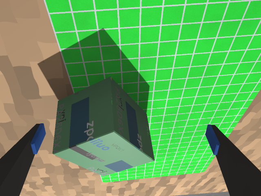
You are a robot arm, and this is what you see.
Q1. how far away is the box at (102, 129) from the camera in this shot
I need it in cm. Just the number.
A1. 20.8

